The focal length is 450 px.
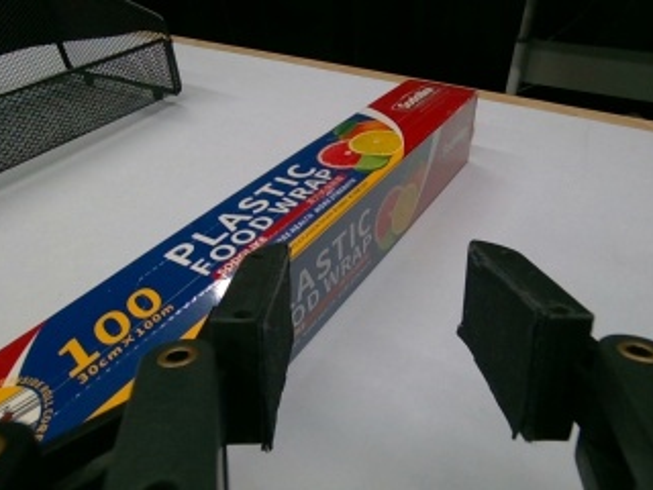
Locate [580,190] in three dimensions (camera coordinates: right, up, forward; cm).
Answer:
(17.5, 3.7, 29.9)

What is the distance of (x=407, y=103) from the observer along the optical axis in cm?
28.4

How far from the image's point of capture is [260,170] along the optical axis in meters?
0.335

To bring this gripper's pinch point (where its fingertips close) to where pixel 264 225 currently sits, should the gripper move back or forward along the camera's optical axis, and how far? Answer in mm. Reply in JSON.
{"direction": "forward", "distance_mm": 77}

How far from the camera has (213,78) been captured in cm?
49.0

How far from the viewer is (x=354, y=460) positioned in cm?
16.9

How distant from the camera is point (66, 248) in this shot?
0.272m

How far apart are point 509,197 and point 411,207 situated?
8.0cm

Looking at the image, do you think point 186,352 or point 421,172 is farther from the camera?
point 421,172

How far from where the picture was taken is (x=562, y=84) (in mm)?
1547

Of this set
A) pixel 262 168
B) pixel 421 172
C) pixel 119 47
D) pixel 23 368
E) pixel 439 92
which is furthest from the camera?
pixel 119 47

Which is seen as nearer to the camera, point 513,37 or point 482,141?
point 482,141

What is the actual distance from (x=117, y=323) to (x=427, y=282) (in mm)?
154

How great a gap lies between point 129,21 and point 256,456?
40.4 cm

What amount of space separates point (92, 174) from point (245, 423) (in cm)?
32.1

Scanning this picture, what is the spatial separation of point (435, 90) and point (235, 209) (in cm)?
17.6

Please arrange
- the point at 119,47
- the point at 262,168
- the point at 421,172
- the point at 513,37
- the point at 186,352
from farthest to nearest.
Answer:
the point at 513,37 → the point at 119,47 → the point at 262,168 → the point at 421,172 → the point at 186,352

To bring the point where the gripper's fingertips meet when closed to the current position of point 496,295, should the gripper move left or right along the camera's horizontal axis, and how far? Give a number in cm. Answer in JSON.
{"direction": "right", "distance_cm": 2.1}

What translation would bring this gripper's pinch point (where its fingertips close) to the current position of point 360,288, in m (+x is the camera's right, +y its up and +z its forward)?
(0.006, -0.017, 0.126)

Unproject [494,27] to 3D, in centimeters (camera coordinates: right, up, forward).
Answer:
(58.3, 75.1, 150.6)

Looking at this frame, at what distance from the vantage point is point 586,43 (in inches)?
58.07

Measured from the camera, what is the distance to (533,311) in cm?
7.2

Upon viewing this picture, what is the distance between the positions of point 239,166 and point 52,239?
0.134 m

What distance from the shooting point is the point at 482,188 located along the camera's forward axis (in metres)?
0.305

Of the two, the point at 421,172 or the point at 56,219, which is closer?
the point at 421,172

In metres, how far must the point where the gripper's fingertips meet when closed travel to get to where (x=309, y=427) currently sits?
0.098

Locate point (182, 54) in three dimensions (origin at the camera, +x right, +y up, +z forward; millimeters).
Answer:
(-181, 241, 562)
